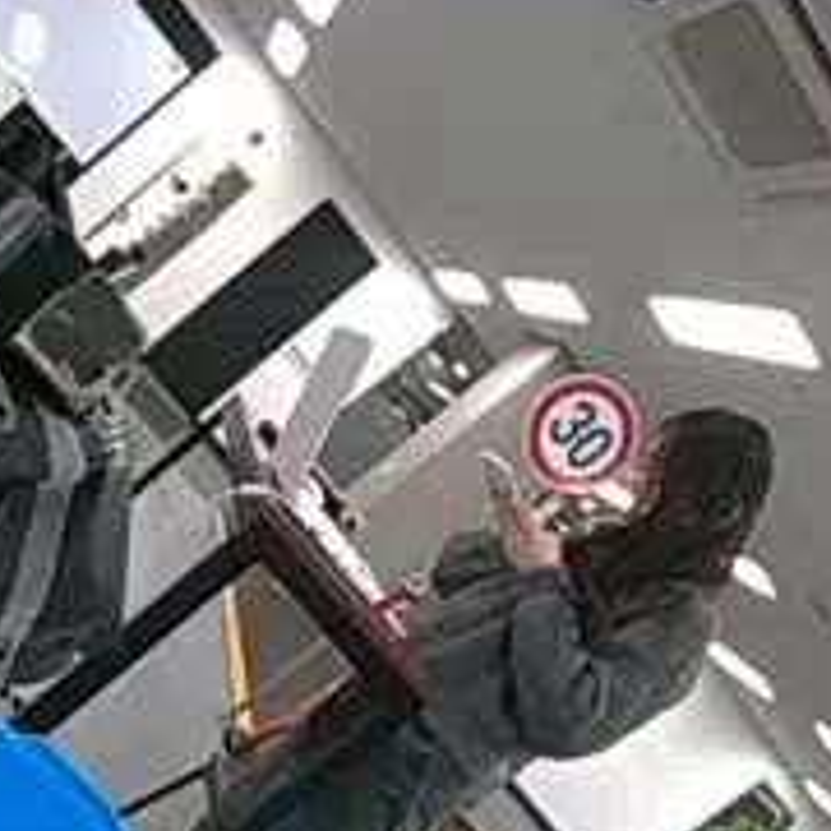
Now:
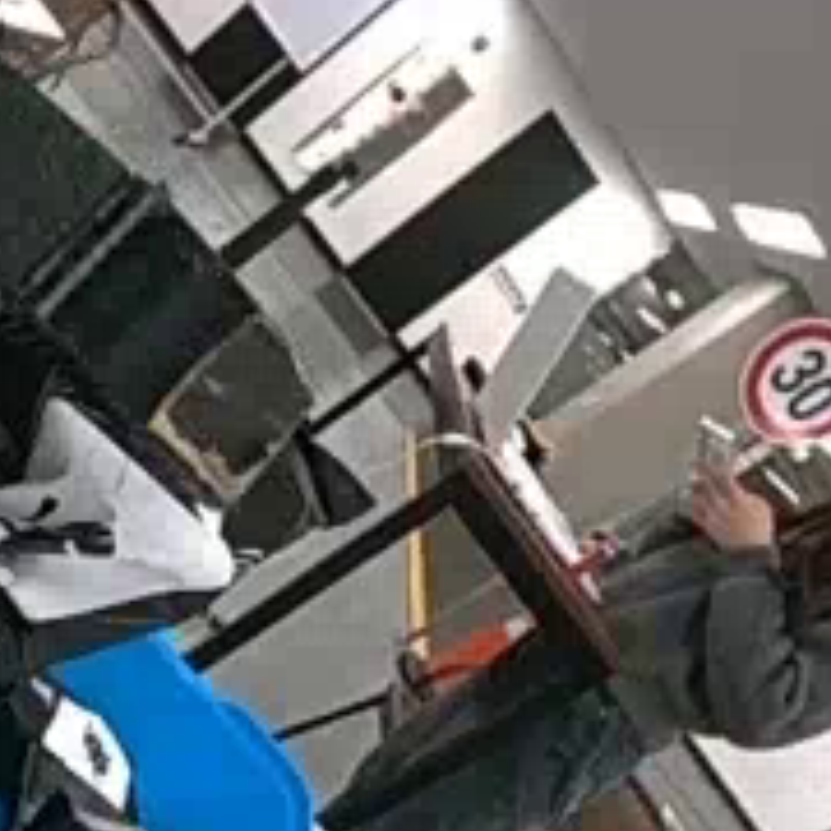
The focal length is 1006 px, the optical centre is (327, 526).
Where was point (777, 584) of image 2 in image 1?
[569, 599]
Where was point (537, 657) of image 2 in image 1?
[355, 704]
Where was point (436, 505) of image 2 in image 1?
[243, 559]
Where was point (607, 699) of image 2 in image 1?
[425, 732]
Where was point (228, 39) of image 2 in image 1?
[6, 133]
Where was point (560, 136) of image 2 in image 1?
[340, 223]
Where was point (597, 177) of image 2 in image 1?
[377, 260]
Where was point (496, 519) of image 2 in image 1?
[299, 563]
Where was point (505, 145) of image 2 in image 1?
[288, 232]
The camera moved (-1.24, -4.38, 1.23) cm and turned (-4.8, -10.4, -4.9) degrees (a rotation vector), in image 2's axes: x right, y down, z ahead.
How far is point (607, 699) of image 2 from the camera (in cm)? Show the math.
Match in image 1: (425, 732)
Lens distortion: small
Without the rotation = (425, 732) rotated by (4.8, 10.4, 4.9) degrees = (597, 666)
Parallax in y = 666 - 699 = -33 px
Pixels from centre = 666 - 526 = 140 px
Depth = (focal length * move down - pixels from centre * move ahead) / parallax = (1006 * (-4.38) - 140 * 1.23) / (-33) = (-4406.28 - 172.2) / (-33) = -4578.48 / (-33) = 138.7 cm
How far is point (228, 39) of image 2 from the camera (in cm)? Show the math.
Match in image 1: (6, 133)
Lens distortion: small
Without the rotation = (6, 133) rotated by (4.8, 10.4, 4.9) degrees = (228, 31)
Parallax in y = 31 - 39 = -8 px, too small to triangulate
Depth by eye: about 614.4 cm
